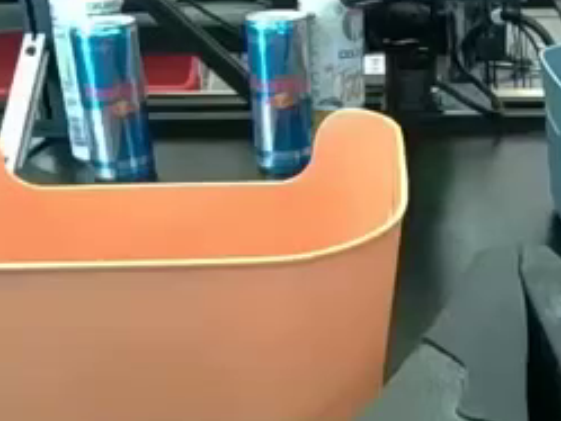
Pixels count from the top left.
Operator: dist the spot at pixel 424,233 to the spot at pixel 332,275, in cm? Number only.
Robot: 28.3
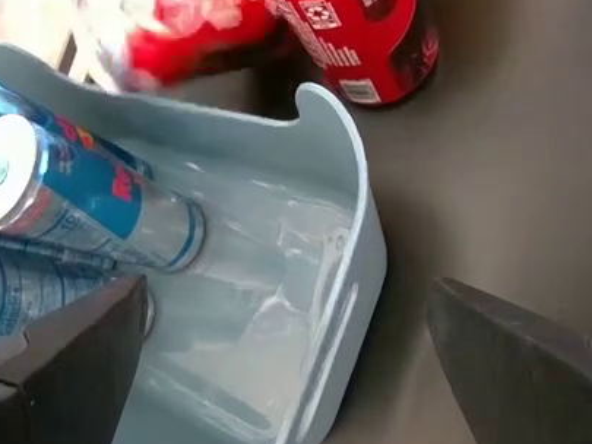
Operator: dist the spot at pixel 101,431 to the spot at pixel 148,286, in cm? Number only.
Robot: 24.6
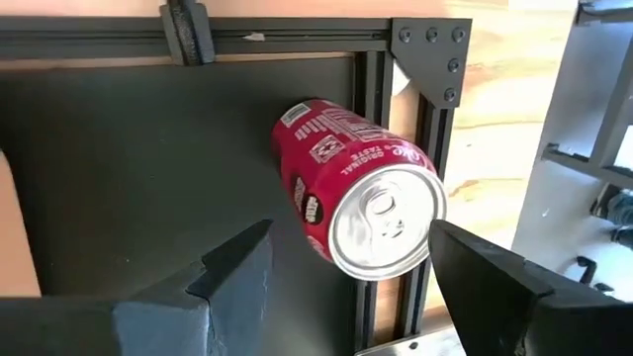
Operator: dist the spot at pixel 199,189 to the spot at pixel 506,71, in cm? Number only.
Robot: 26.1
